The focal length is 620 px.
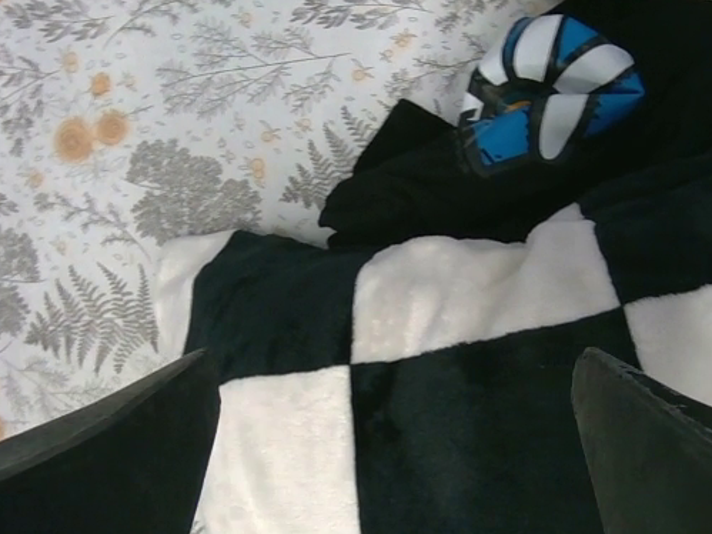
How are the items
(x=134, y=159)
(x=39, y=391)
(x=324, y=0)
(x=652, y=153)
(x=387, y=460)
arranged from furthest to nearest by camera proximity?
(x=39, y=391)
(x=134, y=159)
(x=324, y=0)
(x=652, y=153)
(x=387, y=460)

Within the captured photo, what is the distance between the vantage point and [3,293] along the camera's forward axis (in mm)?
593

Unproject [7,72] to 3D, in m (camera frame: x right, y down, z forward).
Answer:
(-0.314, -0.176, 0.582)

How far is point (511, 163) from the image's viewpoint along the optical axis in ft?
1.239

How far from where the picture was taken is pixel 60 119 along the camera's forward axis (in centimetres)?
56.6

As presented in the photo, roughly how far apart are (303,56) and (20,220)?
0.305 m

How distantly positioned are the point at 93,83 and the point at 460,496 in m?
0.469

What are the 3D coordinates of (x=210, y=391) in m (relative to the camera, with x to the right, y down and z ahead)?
(-0.033, 0.029, 0.144)

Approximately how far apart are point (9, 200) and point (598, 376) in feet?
1.956

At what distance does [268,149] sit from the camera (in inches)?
19.96

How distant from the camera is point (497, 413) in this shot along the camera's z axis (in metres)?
0.283

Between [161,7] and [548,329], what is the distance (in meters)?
0.431

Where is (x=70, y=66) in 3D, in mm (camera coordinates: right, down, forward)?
(-249, -176, 561)

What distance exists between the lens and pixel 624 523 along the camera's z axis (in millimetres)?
110

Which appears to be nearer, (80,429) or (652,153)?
(80,429)

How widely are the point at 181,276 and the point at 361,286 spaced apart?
0.626 ft

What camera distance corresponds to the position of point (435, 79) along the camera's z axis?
464mm

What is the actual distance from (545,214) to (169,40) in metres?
0.347

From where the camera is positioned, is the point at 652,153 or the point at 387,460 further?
the point at 652,153

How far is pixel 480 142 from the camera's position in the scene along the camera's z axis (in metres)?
0.385

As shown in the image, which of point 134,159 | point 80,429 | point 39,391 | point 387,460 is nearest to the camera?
point 80,429

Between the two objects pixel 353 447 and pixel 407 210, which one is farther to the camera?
pixel 407 210

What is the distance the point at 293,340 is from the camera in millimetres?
357
